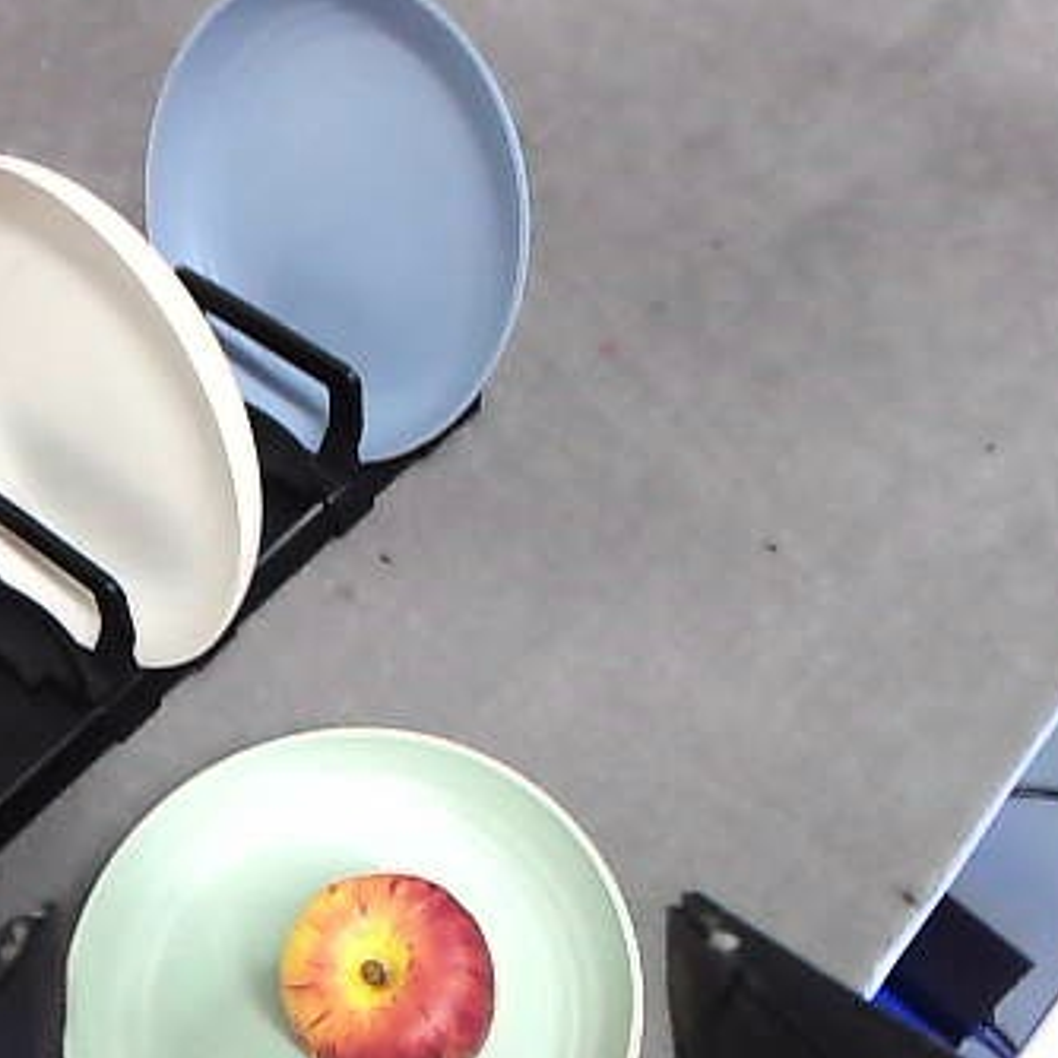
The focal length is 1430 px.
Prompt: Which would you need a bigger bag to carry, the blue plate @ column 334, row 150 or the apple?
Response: the blue plate

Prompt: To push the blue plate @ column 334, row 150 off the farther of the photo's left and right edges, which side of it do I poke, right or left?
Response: left

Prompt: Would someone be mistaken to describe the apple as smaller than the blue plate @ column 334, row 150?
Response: no

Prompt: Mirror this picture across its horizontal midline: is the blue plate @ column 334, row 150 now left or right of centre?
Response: left

